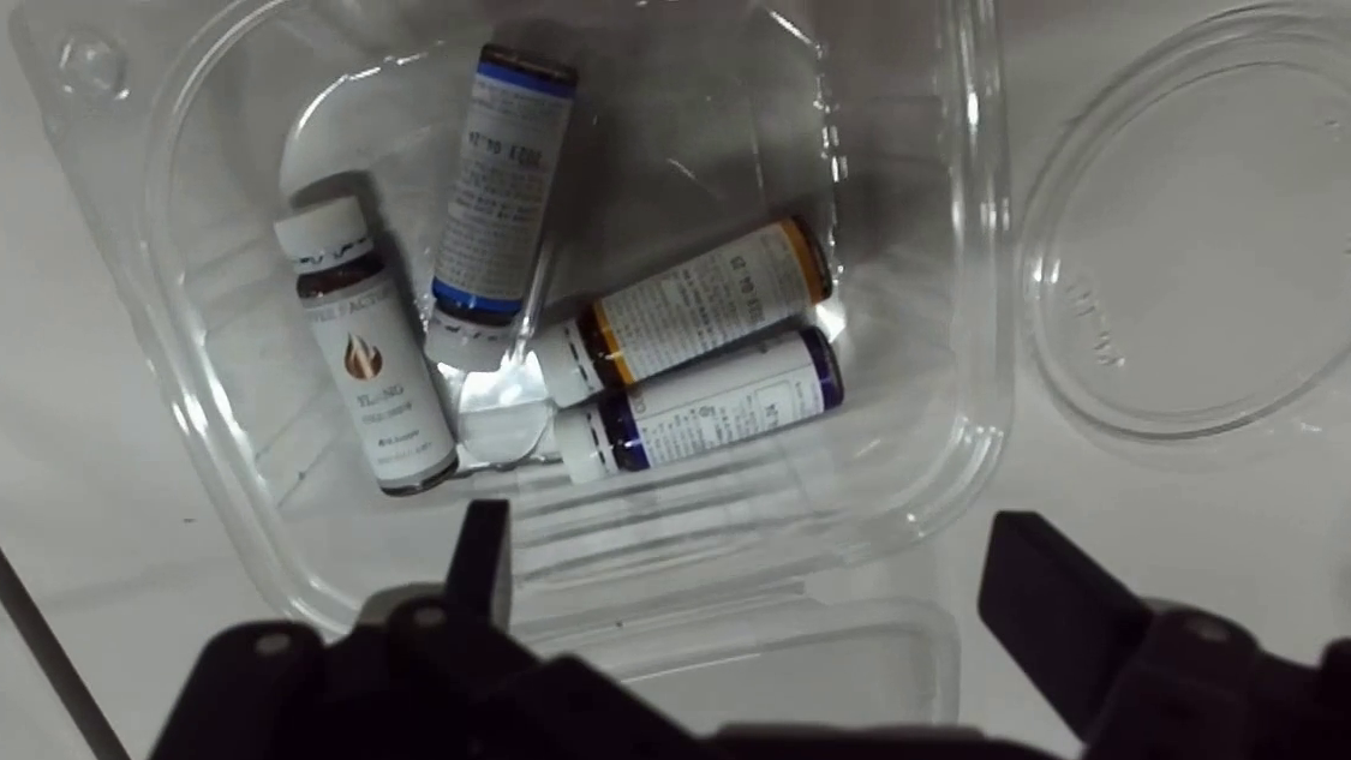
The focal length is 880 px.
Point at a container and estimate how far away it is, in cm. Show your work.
Position in the image: (766, 109)
Edges: (135, 327), (1011, 327)
Size in pixels = 1011 - 135 = 876 px
Physical size ≈ 24.7 cm
Depth = focal length · physical size / size in pixels = 880 · 24.7 / 876 = 24.8 cm
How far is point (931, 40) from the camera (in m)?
0.225
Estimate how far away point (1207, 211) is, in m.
0.245
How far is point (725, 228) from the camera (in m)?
0.240
